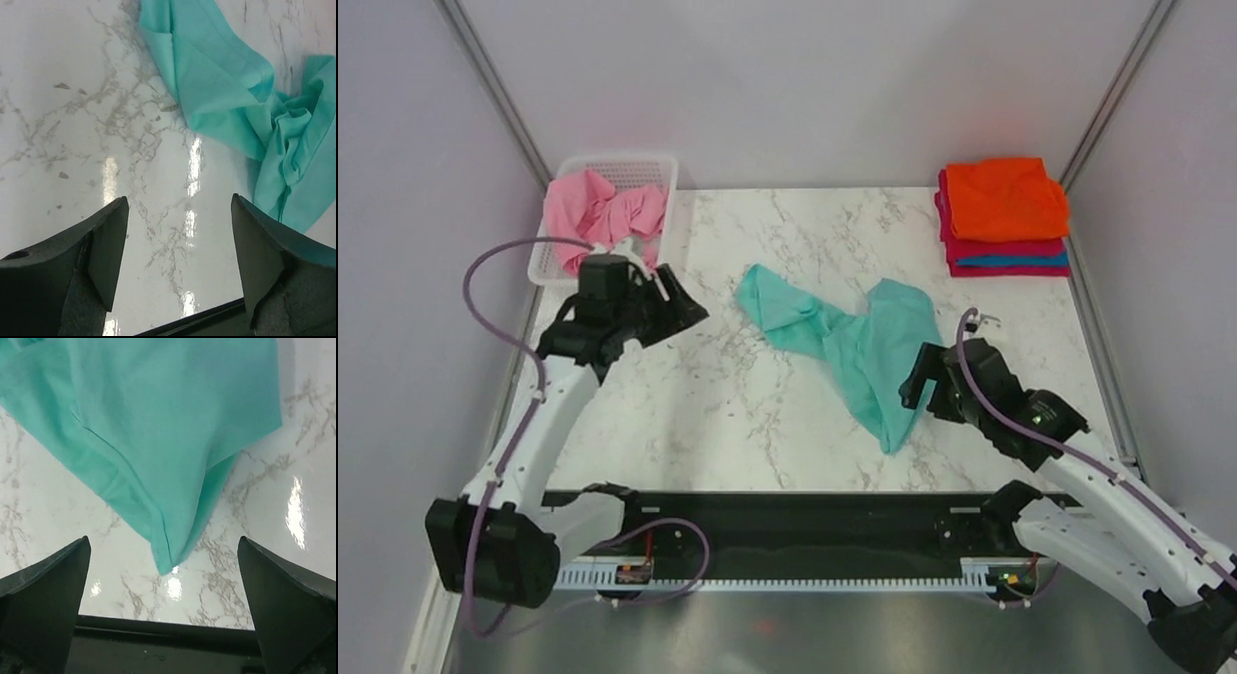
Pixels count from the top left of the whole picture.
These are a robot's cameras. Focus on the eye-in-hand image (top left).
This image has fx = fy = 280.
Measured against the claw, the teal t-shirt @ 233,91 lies right.
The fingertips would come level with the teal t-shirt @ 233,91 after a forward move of 181 mm.
